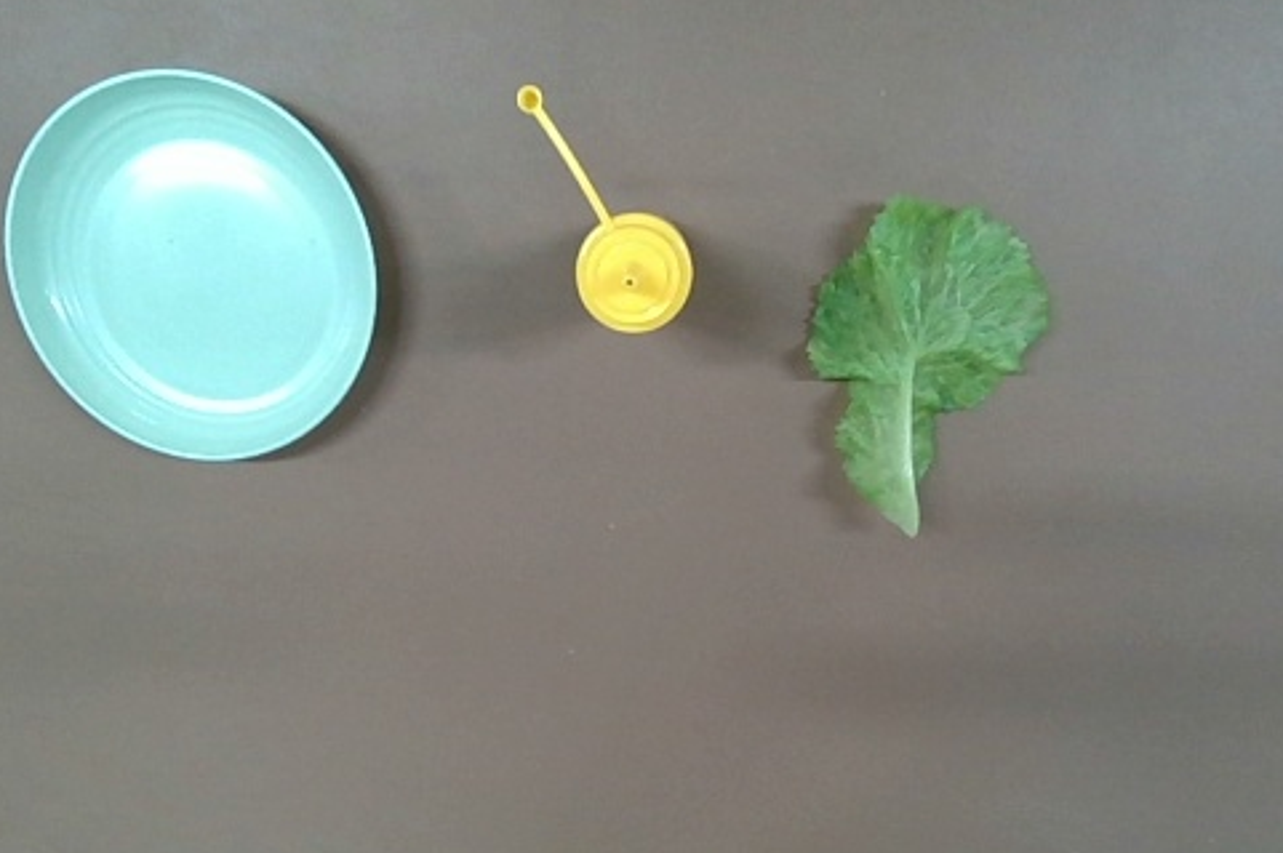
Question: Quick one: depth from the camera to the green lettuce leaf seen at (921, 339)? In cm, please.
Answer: 54.1

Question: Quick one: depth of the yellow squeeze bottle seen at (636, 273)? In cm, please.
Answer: 41.1

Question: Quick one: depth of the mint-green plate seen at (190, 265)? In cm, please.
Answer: 56.4

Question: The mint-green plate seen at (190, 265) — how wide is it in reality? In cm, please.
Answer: 20.4

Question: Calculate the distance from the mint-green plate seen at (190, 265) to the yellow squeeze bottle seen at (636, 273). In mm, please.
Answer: 292

